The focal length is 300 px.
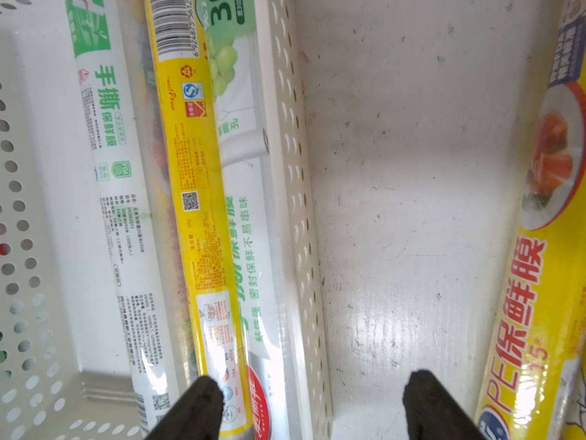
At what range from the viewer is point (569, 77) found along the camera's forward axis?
142 mm

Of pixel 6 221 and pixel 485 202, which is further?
pixel 6 221

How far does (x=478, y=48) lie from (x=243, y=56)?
5.30 inches

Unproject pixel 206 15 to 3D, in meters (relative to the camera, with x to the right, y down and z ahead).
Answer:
(-0.046, -0.102, 0.166)

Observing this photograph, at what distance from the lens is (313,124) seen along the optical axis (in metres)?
0.201

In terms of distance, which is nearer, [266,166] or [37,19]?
[266,166]

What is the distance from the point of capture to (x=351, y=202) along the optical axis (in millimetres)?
202

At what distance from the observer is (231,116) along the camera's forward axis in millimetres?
165

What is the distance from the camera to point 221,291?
19.6 cm

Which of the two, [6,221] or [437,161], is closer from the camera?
[437,161]

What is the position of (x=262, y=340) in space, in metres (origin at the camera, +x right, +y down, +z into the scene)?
(-0.018, 0.067, 0.180)

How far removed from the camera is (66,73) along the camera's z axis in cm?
23.8

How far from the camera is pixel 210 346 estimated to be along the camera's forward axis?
0.658 feet

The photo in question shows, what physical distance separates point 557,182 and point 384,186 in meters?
0.087

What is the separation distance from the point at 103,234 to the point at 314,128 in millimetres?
188

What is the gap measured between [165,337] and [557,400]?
235 mm

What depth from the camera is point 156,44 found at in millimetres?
182

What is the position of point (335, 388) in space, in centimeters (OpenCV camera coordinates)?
(3.2, 11.7, 22.5)

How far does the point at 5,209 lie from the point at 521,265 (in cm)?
35.5

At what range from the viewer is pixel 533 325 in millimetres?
156

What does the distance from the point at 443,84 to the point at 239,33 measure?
120mm
